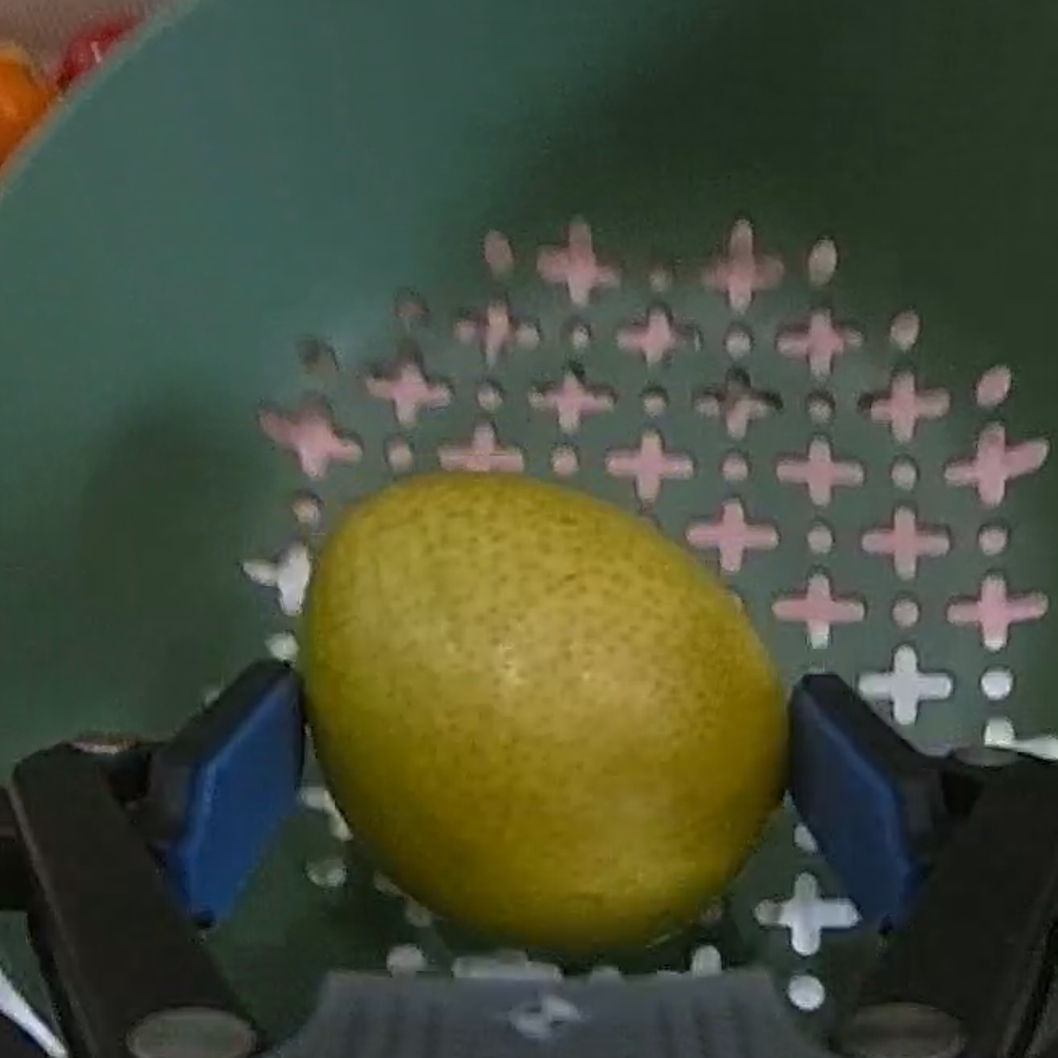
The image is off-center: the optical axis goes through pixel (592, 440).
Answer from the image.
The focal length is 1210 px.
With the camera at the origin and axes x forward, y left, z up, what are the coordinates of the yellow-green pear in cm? (11.1, 0.2, -2.7)
